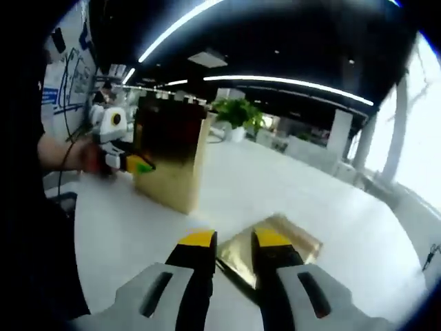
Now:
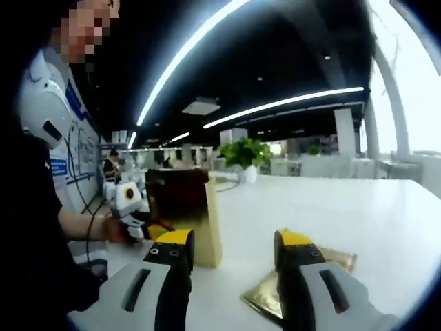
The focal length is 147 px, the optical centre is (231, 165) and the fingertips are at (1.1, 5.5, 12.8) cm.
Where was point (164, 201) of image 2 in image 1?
[151, 132]
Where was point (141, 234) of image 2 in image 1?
[118, 163]
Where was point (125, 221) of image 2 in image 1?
[104, 148]
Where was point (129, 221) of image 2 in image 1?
[108, 148]
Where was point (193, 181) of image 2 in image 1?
[190, 115]
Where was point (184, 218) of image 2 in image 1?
[167, 156]
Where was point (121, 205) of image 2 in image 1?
[105, 130]
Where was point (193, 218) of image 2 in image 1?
[178, 159]
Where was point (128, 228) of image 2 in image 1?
[106, 156]
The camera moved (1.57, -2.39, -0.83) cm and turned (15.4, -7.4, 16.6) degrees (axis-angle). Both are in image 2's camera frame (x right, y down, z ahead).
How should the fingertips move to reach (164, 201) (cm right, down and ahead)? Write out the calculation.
Match in image 1: (151, 132)
Lens distortion: too large to triangulate
Depth ≈ 21.9 cm
Right of the camera ≈ -11.2 cm
Down from the camera ≈ 6.0 cm
Offset = (right, down, depth) − fingertips = (-11.2, 6.0, 21.9) − (1.1, 5.5, 12.8) = (-12.3, 0.5, 9.1) cm
Would closing now pinch that exact spot? no
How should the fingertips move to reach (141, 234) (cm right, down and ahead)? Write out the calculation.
Match in image 1: (118, 163)
Lens distortion: too large to triangulate
Depth ≈ 21.2 cm
Right of the camera ≈ -16.8 cm
Down from the camera ≈ 12.7 cm
Offset = (right, down, depth) − fingertips = (-16.8, 12.7, 21.2) − (1.1, 5.5, 12.8) = (-17.9, 7.2, 8.4) cm
Would closing now pinch that exact spot? no
